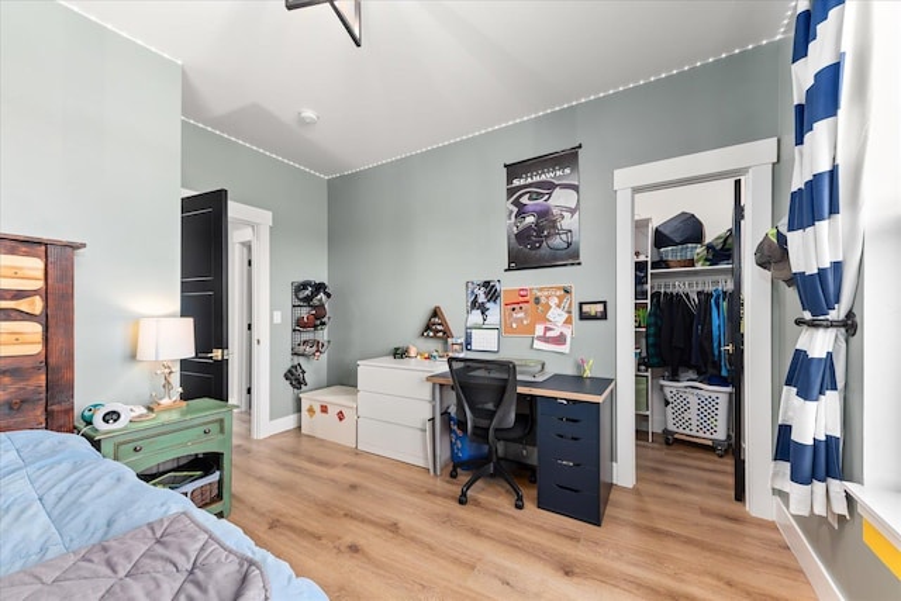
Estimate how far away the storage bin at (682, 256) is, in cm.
342.8
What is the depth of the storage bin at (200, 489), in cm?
206.6
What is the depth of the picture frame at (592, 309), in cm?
260.0
